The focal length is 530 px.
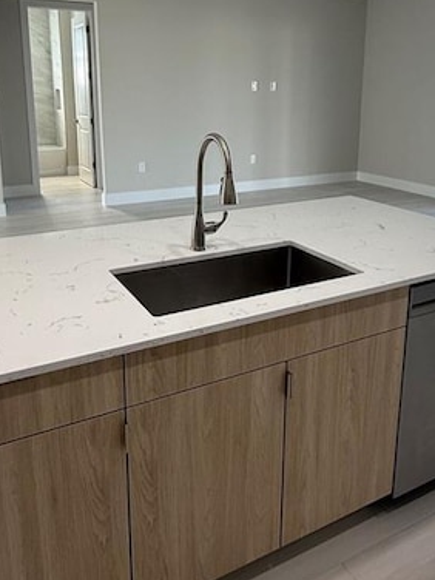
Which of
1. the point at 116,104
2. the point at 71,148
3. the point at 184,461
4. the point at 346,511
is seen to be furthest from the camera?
the point at 71,148

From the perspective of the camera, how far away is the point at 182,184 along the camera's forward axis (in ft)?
21.5

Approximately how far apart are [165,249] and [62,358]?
2.36 ft

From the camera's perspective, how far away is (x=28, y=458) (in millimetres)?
1195

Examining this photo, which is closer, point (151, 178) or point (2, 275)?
point (2, 275)

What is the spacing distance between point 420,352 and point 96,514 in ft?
3.47

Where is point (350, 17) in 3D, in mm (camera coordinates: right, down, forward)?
(1838, -3780, 6870)

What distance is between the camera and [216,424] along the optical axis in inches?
56.5

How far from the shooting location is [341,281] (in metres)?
1.53

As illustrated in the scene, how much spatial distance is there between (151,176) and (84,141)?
4.91 feet

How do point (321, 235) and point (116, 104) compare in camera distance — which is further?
point (116, 104)

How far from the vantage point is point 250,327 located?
4.51 ft

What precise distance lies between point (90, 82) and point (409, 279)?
5.44 meters

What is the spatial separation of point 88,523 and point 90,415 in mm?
279

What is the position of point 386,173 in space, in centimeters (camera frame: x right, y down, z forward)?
(236, -168, 733)

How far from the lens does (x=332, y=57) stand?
6.95 metres

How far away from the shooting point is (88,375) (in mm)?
1194

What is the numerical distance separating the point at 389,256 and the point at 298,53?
5.83 metres

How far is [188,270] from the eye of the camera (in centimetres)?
179

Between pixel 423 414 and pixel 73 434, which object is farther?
pixel 423 414

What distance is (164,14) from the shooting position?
225 inches

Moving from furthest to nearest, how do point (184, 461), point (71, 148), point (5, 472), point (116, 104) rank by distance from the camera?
1. point (71, 148)
2. point (116, 104)
3. point (184, 461)
4. point (5, 472)

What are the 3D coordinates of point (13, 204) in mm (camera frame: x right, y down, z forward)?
(-2363, -1031, 6076)
